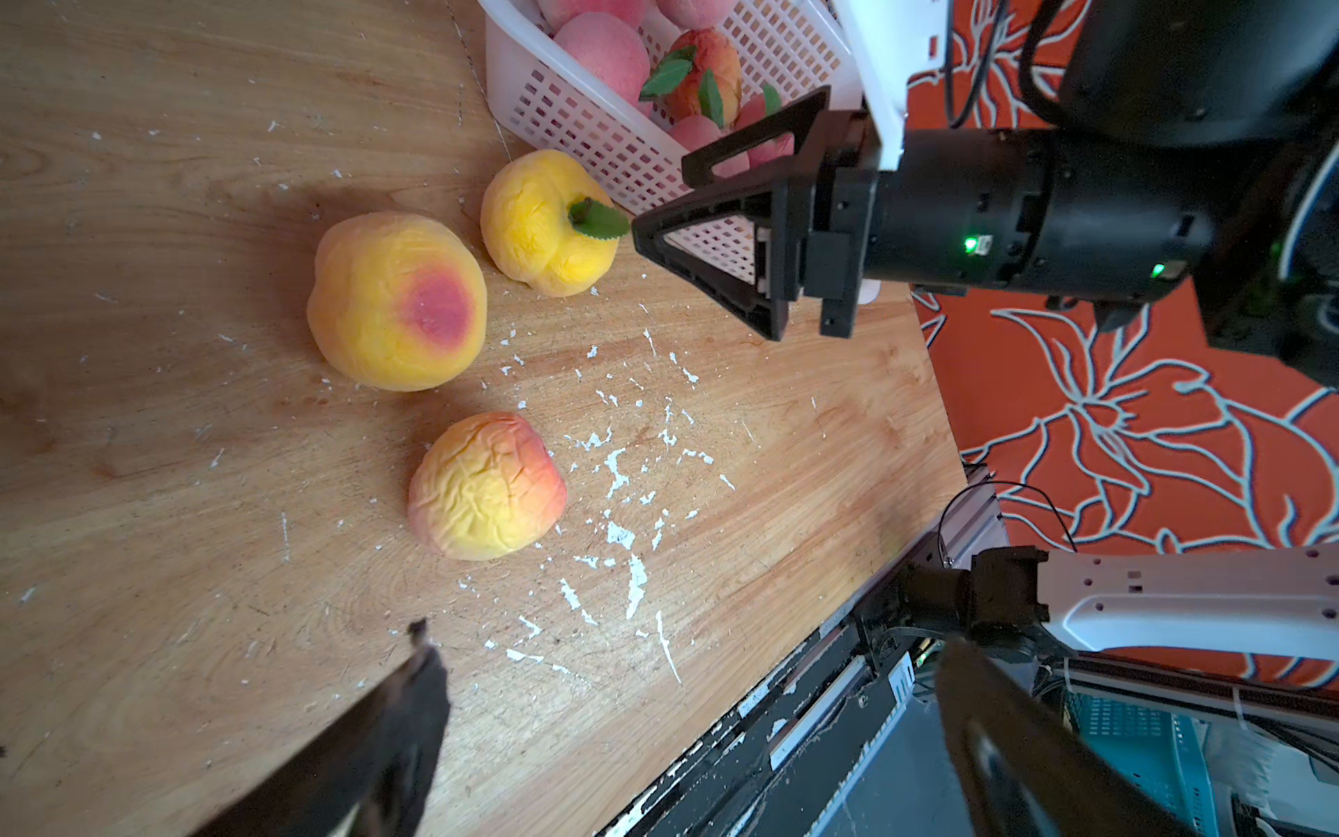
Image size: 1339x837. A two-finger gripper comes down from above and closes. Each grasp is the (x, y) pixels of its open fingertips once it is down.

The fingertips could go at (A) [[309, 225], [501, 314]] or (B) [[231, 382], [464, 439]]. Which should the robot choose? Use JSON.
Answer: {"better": "A", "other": "misses"}

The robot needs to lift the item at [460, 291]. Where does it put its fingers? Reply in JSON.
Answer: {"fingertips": [[289, 259], [495, 347]]}

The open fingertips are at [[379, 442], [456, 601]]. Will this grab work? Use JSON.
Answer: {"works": false, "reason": "slips"}

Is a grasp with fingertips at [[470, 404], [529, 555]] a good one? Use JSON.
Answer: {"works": true}

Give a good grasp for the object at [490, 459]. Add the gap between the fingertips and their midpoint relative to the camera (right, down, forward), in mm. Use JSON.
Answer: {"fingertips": [[463, 397], [498, 579]], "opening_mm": 89, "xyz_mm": [-100, 39, 240]}

